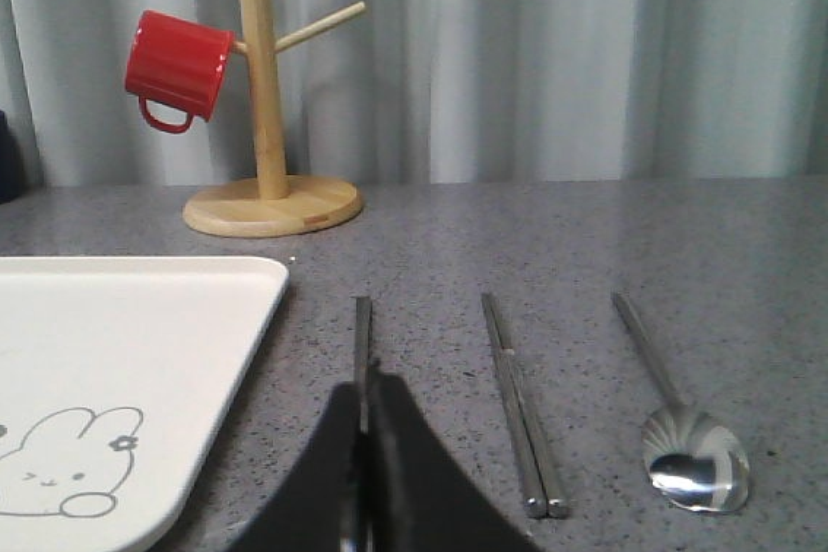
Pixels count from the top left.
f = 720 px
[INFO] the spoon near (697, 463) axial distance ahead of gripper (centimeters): 12.9
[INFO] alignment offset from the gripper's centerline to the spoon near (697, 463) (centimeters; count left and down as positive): (-12.5, 10.5)
